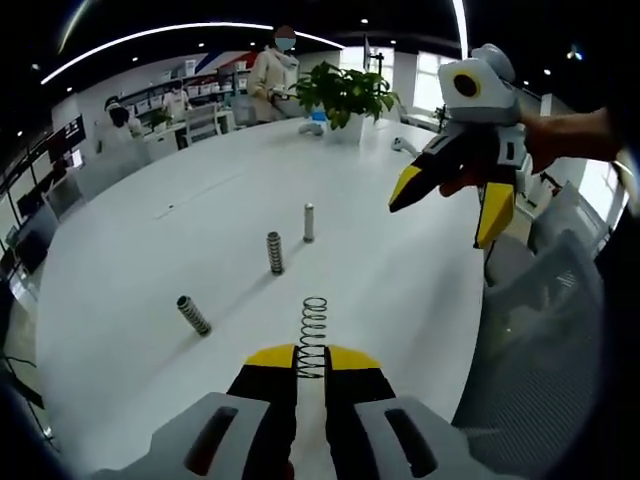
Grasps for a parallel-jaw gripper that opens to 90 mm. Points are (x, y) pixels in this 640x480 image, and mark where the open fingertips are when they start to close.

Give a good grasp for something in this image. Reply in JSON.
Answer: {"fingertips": [[181, 324], [209, 312]]}

